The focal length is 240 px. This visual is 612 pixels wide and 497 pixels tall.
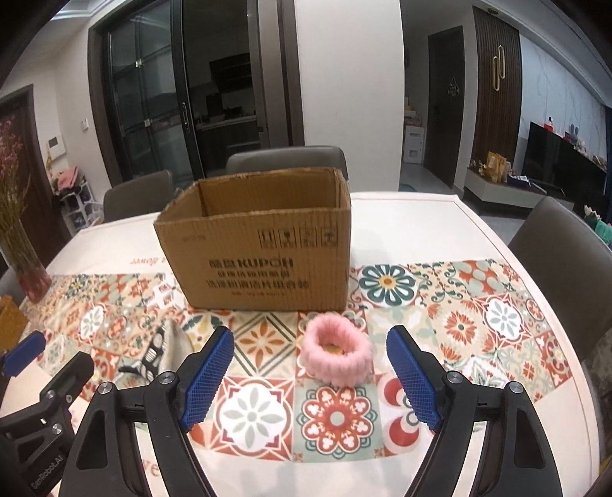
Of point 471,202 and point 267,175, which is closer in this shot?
point 267,175

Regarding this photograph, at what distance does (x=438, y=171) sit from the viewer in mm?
2746

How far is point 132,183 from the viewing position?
66.6 centimetres

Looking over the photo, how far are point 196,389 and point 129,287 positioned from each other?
0.45 meters

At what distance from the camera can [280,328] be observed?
298 mm

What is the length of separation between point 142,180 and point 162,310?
0.58m

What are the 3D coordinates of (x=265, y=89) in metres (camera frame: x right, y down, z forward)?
(-0.261, -1.033, 1.279)

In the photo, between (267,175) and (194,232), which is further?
(267,175)

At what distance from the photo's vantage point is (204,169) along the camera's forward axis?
1523 millimetres

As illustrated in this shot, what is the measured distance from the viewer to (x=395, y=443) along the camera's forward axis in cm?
16.5

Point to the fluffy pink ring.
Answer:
[336,355]

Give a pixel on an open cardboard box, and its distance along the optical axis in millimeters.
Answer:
[263, 257], 260 millimeters

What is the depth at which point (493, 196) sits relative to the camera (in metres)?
1.73

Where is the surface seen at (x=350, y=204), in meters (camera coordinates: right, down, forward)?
(0.044, -0.044, 0.235)

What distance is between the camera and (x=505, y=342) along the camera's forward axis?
0.23m

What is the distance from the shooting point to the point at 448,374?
69 millimetres

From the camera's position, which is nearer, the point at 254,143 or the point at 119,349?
the point at 119,349

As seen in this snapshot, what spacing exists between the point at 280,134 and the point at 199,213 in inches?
49.89

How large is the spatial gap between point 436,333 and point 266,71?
1605 millimetres
